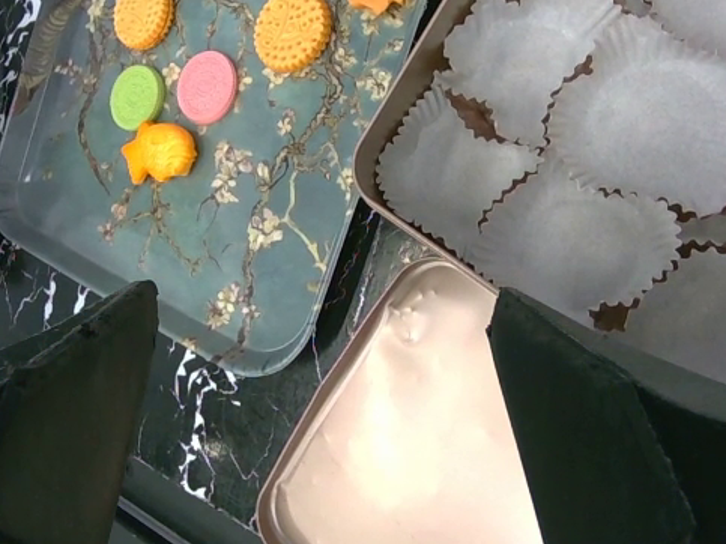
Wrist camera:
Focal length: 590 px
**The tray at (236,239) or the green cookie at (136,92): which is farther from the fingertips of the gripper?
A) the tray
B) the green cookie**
B) the green cookie

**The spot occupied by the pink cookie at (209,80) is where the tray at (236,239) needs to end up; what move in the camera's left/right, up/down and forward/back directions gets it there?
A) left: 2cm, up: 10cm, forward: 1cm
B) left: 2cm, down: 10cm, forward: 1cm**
A) left: 2cm, up: 10cm, forward: 1cm

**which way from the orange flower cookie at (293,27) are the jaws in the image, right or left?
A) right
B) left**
A) right

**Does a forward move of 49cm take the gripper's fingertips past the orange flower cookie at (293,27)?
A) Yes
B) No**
A) Yes

